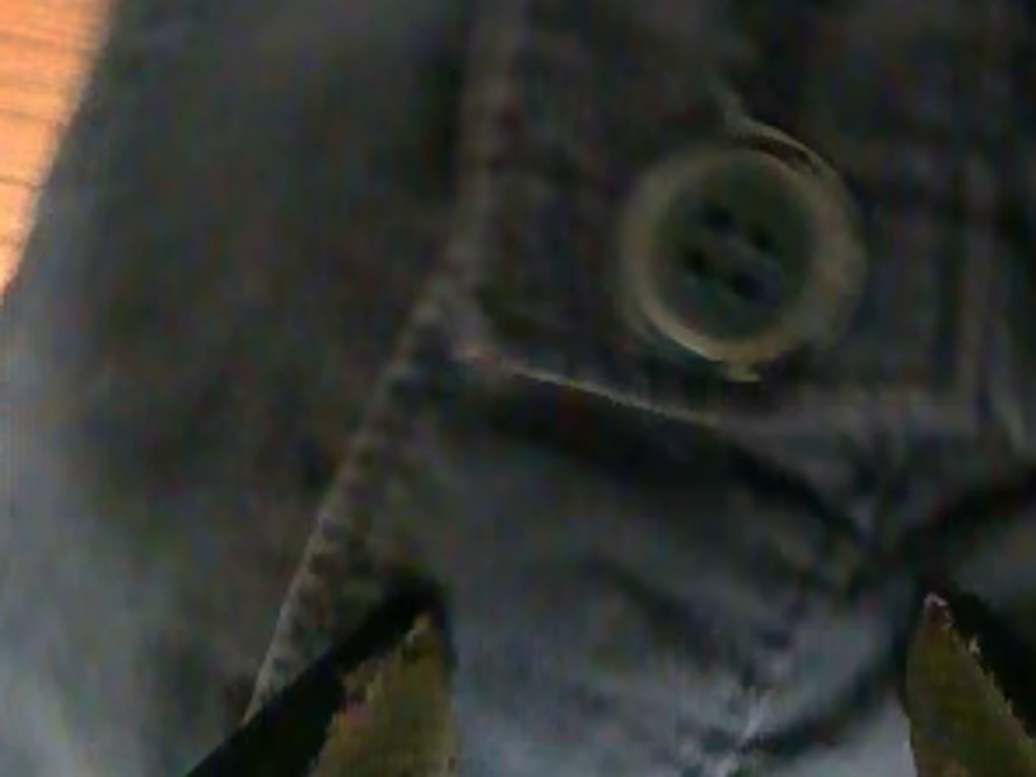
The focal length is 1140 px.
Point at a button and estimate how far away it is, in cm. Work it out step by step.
Pixel: (743, 239)
Opposite edges: (627, 311), (849, 200)
Size in pixels = √((849 − 627)² + (311 − 200)²) = 248 px
True size ≈ 2.1 cm
Depth = focal length × true size ÷ size in pixels = 1140 × 2.1 ÷ 248 = 9.7 cm
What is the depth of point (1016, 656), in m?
0.08
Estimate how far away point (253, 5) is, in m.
0.09
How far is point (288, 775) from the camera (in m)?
0.06
